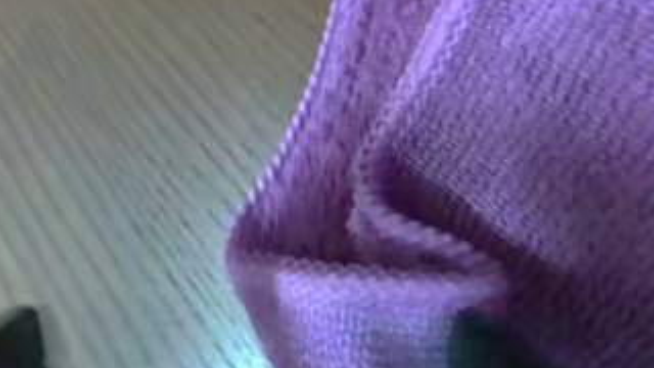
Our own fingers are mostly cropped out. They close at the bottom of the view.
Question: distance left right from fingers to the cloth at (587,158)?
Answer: 4.9 cm to the right, more or less.

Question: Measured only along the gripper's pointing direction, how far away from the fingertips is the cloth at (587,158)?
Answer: About 1.0 cm, forward only.

